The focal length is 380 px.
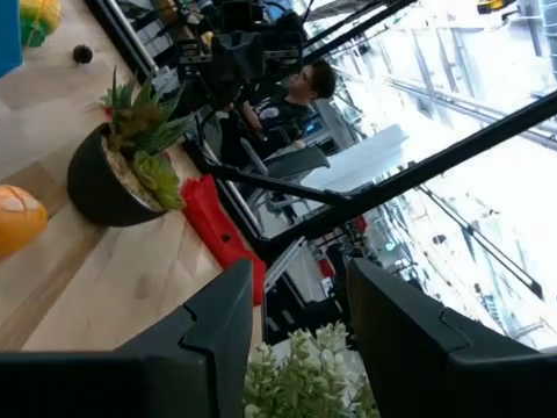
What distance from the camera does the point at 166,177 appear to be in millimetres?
366

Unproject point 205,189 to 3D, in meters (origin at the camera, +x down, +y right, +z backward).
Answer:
(-0.034, -0.129, -0.665)

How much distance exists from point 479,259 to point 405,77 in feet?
7.563

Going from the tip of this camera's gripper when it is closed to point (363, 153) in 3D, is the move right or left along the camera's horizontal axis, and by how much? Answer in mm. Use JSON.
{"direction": "right", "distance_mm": 980}

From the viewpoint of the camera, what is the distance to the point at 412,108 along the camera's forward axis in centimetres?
464.2

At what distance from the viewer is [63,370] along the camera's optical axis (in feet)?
0.111

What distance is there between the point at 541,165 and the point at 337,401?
3992mm

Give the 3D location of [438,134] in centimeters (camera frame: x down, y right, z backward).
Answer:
(-89.6, 190.4, -451.8)

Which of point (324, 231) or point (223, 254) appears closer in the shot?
point (223, 254)

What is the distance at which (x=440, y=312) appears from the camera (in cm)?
7.2

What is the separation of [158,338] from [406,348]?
45mm

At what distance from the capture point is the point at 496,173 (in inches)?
155.34

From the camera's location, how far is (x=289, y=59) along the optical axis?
595 millimetres

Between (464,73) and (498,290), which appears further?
(498,290)

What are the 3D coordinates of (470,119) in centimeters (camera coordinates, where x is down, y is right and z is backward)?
(-97.3, 207.3, -408.2)

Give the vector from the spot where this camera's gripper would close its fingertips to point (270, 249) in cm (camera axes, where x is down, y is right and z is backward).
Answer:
(7.2, -2.6, -75.9)

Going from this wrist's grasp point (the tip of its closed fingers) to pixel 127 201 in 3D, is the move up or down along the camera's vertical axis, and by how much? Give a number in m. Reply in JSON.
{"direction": "up", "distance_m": 0.027}

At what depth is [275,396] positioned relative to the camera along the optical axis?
0.161 metres

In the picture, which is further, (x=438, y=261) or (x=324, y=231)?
(x=438, y=261)

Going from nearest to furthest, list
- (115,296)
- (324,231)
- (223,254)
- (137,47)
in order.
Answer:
1. (115,296)
2. (223,254)
3. (137,47)
4. (324,231)

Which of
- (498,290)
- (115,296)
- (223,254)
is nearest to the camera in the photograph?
(115,296)

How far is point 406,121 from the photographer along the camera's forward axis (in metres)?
4.677

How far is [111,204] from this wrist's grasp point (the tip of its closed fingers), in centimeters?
27.6

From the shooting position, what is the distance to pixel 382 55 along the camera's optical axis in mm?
4476

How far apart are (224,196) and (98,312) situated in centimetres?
52.0

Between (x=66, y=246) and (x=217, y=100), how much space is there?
1.546 ft

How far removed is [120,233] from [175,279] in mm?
99
